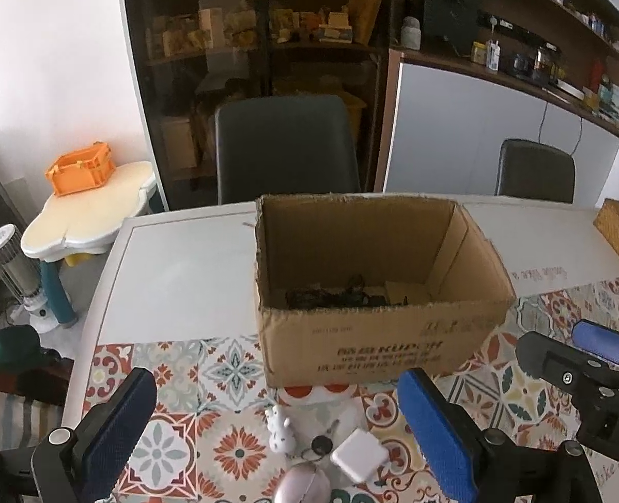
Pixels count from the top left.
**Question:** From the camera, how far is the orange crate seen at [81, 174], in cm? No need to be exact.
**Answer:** From where the picture was taken, the orange crate seen at [81, 174] is about 107 cm away.

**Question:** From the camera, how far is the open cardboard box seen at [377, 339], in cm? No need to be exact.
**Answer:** From where the picture was taken, the open cardboard box seen at [377, 339] is about 26 cm away.

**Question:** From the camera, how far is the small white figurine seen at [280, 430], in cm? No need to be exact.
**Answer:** From where the picture was taken, the small white figurine seen at [280, 430] is about 27 cm away.

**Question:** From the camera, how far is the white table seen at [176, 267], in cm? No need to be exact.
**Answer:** From where the picture was taken, the white table seen at [176, 267] is about 46 cm away.

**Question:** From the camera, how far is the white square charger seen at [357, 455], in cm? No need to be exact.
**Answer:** From where the picture was taken, the white square charger seen at [357, 455] is about 25 cm away.

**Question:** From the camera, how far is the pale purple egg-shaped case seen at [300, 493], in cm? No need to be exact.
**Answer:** From where the picture was taken, the pale purple egg-shaped case seen at [300, 493] is about 22 cm away.

